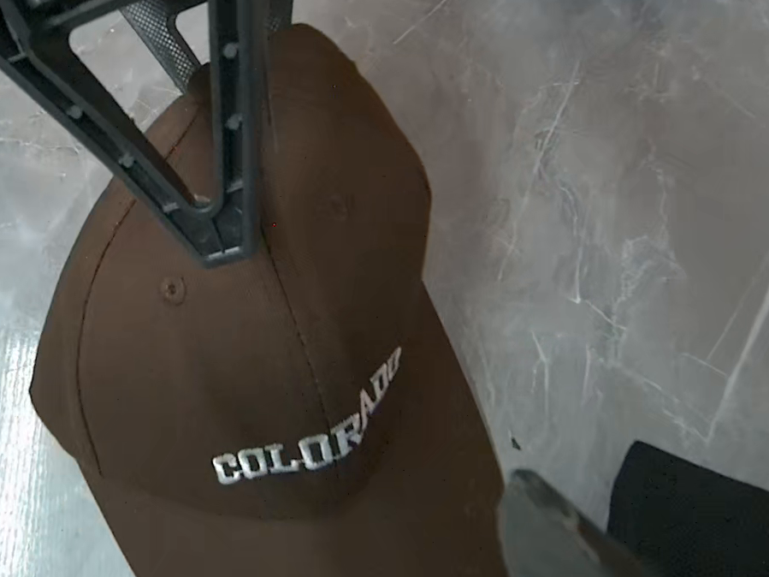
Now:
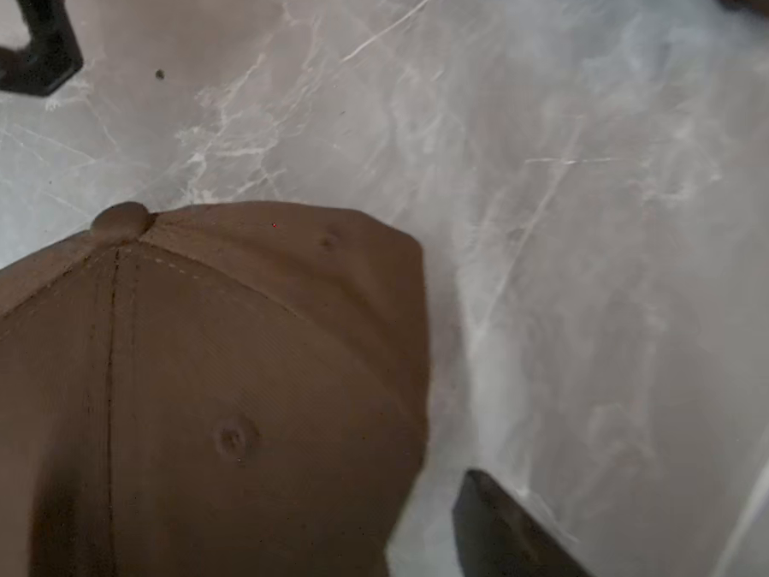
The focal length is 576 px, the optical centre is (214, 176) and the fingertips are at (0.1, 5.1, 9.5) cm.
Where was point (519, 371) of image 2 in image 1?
[560, 222]
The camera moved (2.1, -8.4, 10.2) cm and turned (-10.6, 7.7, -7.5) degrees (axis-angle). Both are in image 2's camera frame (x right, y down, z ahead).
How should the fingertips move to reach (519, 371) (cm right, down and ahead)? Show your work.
Same point in image 1: (560, 222)
Lens distortion: small
Without the rotation = (560, 222) rotated by (10.6, -7.7, 7.5) degrees = (459, 153)
Parallax in y = 153 - 371 = -218 px
Pixels from centre = 153 - 176 = -23 px
Depth = (focal length * move down - pixels from centre * move ahead) / parallax = (576 * (-8.4) - (-23) * 10.2) / (-218) = (-4838.4 - (-234.6)) / (-218) = -4603.8 / (-218) = 21.1 cm
Right of the camera ~ 11.2 cm
Down from the camera ~ 6.7 cm
From the fingertips = (right, down, depth) - fingertips = (11.2, 6.7, 21.1) - (0.1, 5.1, 9.5) = (11.1, 1.6, 11.6) cm
Is that point where the fingertips would close? no
